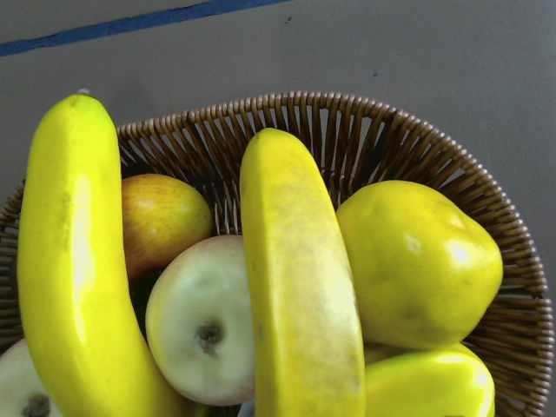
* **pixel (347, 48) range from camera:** 24.4 cm
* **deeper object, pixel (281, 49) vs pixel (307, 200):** Pixel (281, 49)
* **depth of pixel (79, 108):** 19.6 cm
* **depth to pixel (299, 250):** 15.5 cm
